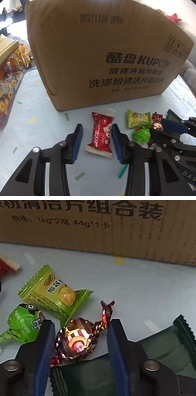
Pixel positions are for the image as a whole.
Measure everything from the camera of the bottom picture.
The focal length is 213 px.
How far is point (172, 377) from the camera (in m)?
0.068
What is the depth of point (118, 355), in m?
0.086
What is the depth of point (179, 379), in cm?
7.1
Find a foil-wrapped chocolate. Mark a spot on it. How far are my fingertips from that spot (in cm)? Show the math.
Where the fingertips would meet: at (82, 326), depth ~ 12.9 cm
Foil-wrapped chocolate: at (77, 339), depth ~ 11.5 cm
Ahead = object depth - fingertip depth = 11.5 - 12.9 = -1.4 cm
Right of the fingertips ~ -0.3 cm
Down from the fingertips ~ 0.4 cm
Total distance = sqrt(ahead**2 + right**2 + down**2) = sqrt((-1.4)**2 + (-0.3)**2 + 0.4**2) = 1.5 cm
